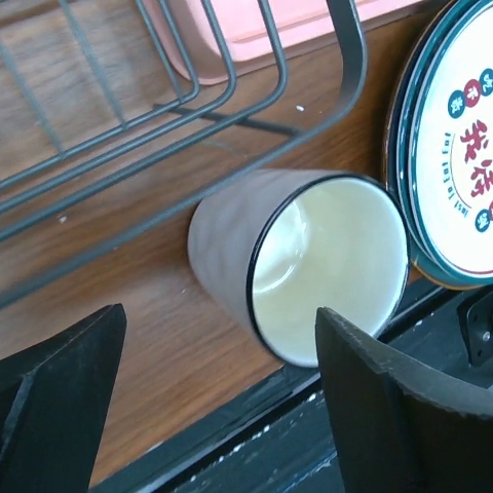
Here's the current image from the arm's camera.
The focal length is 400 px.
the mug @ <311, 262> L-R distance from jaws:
Right by 5.2 centimetres
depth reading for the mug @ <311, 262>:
24.3 centimetres
